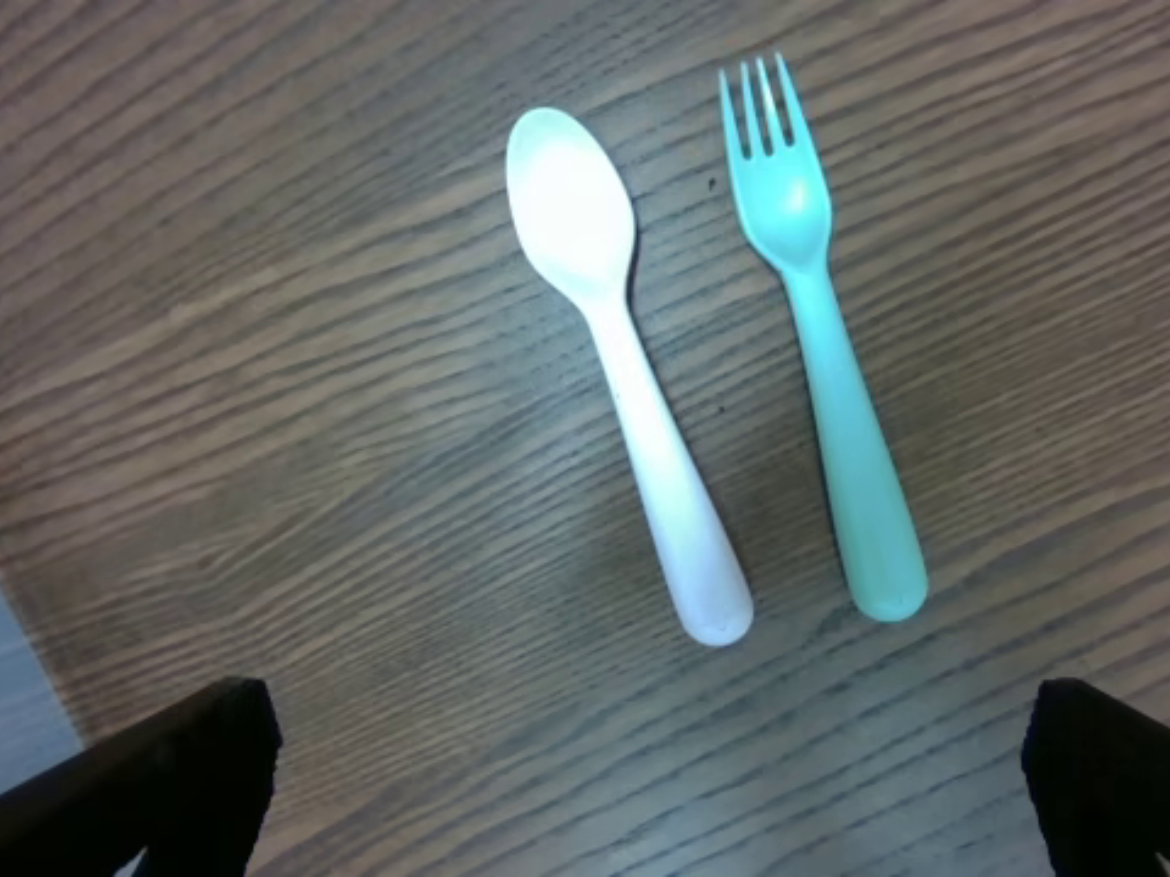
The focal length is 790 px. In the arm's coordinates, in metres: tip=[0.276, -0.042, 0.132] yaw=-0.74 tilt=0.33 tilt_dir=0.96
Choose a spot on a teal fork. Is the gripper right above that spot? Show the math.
Teal fork: at (778, 174)
Where the gripper would land: (661, 509)
Offset right in the image ≈ 0.032 m
Offset up in the image ≈ 0.094 m
Image right, in the arm's axes = (cos(yaw), sin(yaw)) = (cos(-0.74), sin(-0.74)) = (0.738, -0.674)
Image up, in the arm's axes = (-sin(yaw), cos(yaw)) = (0.674, 0.738)
Move = offset right · image right + offset up · image up = 0.032 · (0.738, -0.674) + 0.094 · (0.674, 0.738) = (0.087, 0.048) m
Target = tip + move = (0.276, -0.042) + (0.087, 0.048) = (0.363, 0.006) m
Length of the move = √(0.087² + 0.048²) = 0.099 m
Lined up (within 0.02 m)? 0.099 ≥ 0.02, so no
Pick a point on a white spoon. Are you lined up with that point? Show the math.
White spoon: at (574, 210)
Where the gripper would land: (661, 509)
Offset right in the image ≈ -0.025 m
Offset up in the image ≈ 0.083 m
Image right, in the arm's axes = (cos(yaw), sin(yaw)) = (cos(-0.74), sin(-0.74)) = (0.738, -0.674)
Image up, in the arm's axes = (-sin(yaw), cos(yaw)) = (0.674, 0.738)
Move = offset right · image right + offset up · image up = -0.025 · (0.738, -0.674) + 0.083 · (0.674, 0.738) = (0.037, 0.078) m
Target = tip + move = (0.276, -0.042) + (0.037, 0.078) = (0.313, 0.036) m
Length of the move = √(0.037² + 0.078²) = 0.086 m
Lined up (within 0.02 m)? 0.086 ≥ 0.02, so no
